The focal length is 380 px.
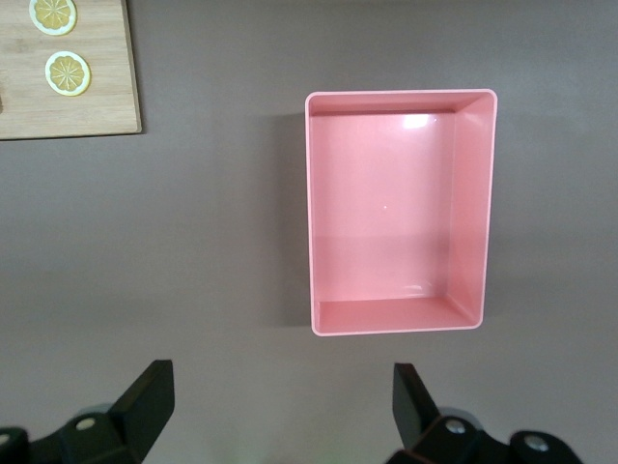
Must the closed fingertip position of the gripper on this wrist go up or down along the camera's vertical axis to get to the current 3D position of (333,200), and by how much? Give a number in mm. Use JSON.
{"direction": "up", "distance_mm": 111}

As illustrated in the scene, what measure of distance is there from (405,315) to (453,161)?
0.248 m

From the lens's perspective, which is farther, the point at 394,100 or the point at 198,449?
the point at 198,449

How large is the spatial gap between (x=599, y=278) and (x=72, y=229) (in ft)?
2.825

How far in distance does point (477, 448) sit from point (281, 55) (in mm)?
548

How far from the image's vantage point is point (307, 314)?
2.029 ft

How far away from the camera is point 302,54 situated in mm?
539

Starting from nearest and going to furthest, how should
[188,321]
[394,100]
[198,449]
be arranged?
[394,100] < [188,321] < [198,449]

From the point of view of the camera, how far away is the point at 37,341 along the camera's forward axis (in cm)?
61.0

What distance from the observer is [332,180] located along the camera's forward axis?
1.892ft

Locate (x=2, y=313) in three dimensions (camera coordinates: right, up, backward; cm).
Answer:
(-50.0, -12.9, -59.9)

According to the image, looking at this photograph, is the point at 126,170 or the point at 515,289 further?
the point at 515,289

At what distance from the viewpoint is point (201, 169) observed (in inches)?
22.28

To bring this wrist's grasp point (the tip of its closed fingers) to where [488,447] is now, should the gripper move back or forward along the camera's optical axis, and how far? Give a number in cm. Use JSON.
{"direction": "back", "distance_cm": 6.2}

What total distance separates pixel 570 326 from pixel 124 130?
0.788 meters

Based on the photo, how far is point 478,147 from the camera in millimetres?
512

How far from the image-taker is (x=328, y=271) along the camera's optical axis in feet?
1.984

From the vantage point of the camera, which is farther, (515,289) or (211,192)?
(515,289)

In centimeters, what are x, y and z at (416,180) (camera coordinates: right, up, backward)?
(16.4, 8.3, -58.2)

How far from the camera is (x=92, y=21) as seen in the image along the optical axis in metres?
0.508

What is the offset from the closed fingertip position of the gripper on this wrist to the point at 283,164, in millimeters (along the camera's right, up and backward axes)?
(-32, 164, -406)

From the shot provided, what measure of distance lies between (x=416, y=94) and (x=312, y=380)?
481 millimetres

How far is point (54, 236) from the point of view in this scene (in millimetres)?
577

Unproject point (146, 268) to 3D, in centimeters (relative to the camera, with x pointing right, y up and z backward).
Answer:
(-26.3, -5.5, -59.3)

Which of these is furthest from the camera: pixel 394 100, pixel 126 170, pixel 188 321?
pixel 188 321

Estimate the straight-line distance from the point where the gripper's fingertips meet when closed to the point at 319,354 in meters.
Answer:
0.491

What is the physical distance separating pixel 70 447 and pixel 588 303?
760 millimetres
